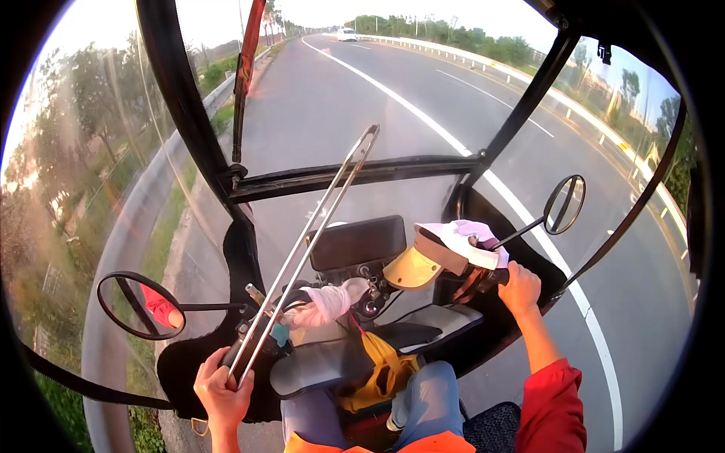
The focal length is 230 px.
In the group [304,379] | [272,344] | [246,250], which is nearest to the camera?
[272,344]

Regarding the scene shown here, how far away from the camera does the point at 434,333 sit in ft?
1.518

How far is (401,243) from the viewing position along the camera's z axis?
53.7cm

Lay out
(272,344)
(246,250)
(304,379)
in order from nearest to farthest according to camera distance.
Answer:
1. (272,344)
2. (304,379)
3. (246,250)

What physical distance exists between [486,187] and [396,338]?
2.324 metres

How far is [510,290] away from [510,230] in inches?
10.44

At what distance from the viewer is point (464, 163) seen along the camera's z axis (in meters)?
0.556

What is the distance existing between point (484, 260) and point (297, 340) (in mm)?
937

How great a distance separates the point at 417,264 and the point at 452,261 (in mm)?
87

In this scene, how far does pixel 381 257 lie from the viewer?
53.9cm

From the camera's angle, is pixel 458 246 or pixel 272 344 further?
pixel 458 246

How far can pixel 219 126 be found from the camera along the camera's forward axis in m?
2.830

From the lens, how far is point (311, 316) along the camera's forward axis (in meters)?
0.418

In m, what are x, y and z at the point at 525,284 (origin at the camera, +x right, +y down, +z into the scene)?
(0.347, 0.126, 0.356)

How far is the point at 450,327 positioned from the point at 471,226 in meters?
0.248

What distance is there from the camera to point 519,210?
209.3cm

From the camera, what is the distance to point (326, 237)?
505 millimetres

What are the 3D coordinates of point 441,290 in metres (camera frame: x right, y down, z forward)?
(0.389, 0.299, 0.922)

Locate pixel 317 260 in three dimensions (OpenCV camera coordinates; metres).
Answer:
(-0.077, 0.088, 0.511)

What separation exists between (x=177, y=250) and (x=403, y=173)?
1.979 m

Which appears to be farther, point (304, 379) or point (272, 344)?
point (304, 379)

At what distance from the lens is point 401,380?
0.621 metres
